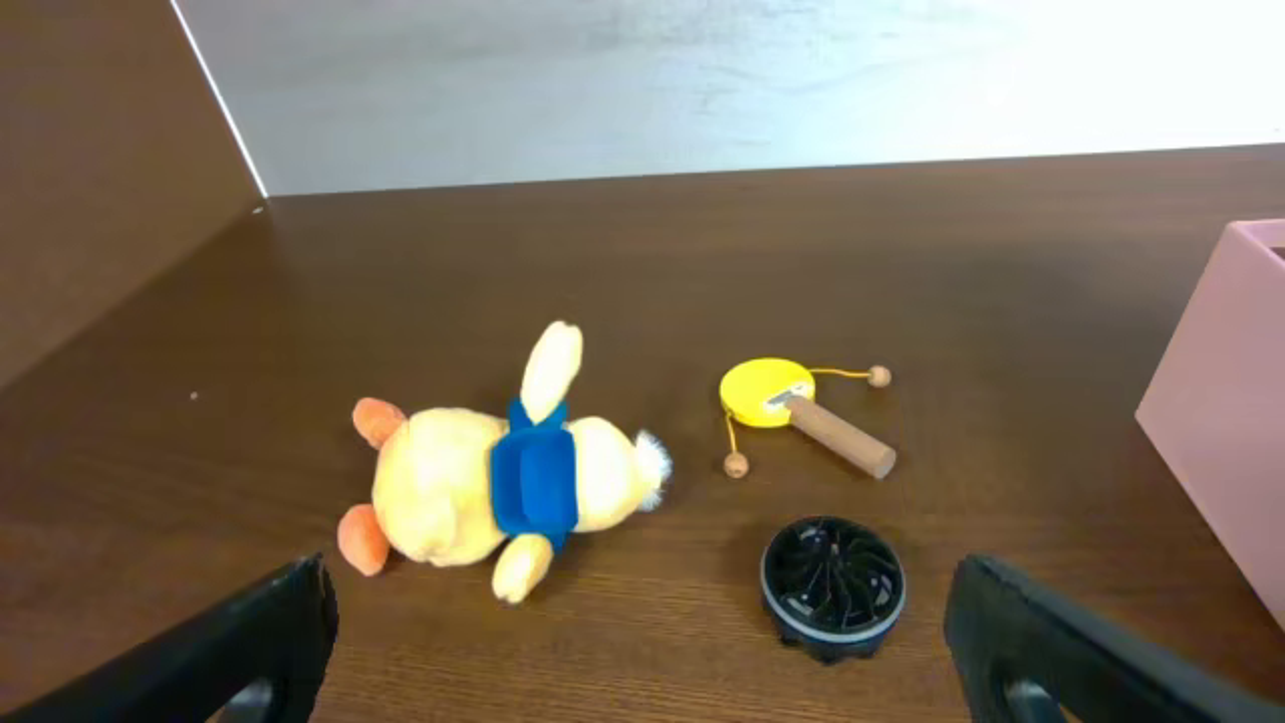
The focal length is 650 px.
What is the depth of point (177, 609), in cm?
29.2
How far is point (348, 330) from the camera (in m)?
0.468
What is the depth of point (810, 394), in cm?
33.7
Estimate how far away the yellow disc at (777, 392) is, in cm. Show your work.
Physical span ≈ 4.9 cm
Edges: (719, 392), (814, 392)
Apparent span = 814 − 719 = 95 px
Distance from the camera = focal length × physical span / apparent span = 650 × 4.9 / 95 = 33.5 cm
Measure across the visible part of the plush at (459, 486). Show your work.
Physical span ≈ 11.8 cm
Edges: (351, 563), (565, 413)
Apparent span = √((565 − 351)² + (563 − 413)²) = 261 px
